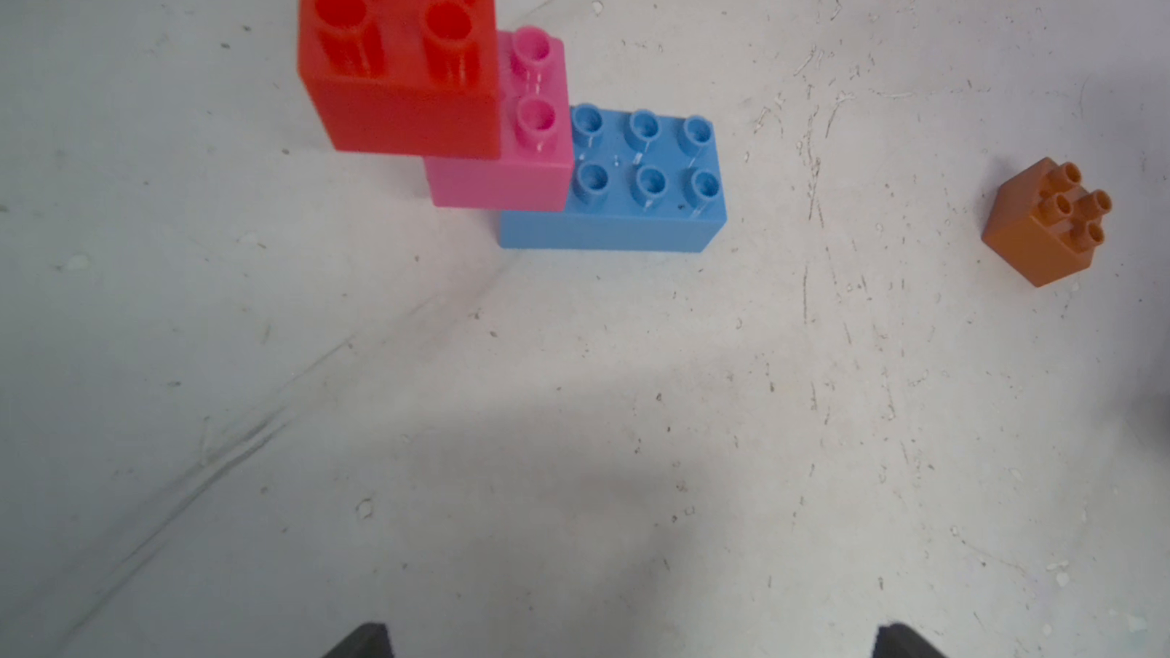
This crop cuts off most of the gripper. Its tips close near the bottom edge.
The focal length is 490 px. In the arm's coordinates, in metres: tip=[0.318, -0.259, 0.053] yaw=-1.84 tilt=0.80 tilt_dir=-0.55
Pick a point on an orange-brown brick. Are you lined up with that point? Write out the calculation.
Orange-brown brick: pixel (1041, 224)
Spot straight below the gripper: (602, 622)
Error right in the image ~ 0.159 m
Error up in the image ~ 0.124 m
Image right, in the arm's axes = (cos(yaw), sin(yaw)) = (cos(-1.84), sin(-1.84)) = (-0.266, -0.964)
Image up, in the arm's axes = (-sin(yaw), cos(yaw)) = (0.964, -0.266)
Move = error right * image right + error up * image up = 0.159 * (-0.266, -0.964) + 0.124 * (0.964, -0.266) = (0.077, -0.186) m
New position = tip + move = (0.318, -0.259) + (0.077, -0.186) = (0.395, -0.445) m
Distance to move = sqrt(0.077**2 + (-0.186)**2) = 0.201 m
Lined up (within 0.02 m)? 0.201 >= 0.02, so no
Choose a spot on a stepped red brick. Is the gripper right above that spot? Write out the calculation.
Stepped red brick: pixel (397, 58)
Spot straight below the gripper: (602, 622)
Error right in the image ~ -0.051 m
Error up in the image ~ 0.093 m
Image right, in the arm's axes = (cos(yaw), sin(yaw)) = (cos(-1.84), sin(-1.84)) = (-0.266, -0.964)
Image up, in the arm's axes = (-sin(yaw), cos(yaw)) = (0.964, -0.266)
Move = error right * image right + error up * image up = -0.051 * (-0.266, -0.964) + 0.093 * (0.964, -0.266) = (0.103, 0.024) m
New position = tip + move = (0.318, -0.259) + (0.103, 0.024) = (0.421, -0.235) m
Distance to move = sqrt(0.103**2 + 0.024**2) = 0.106 m
Lined up (within 0.02 m)? 0.106 >= 0.02, so no
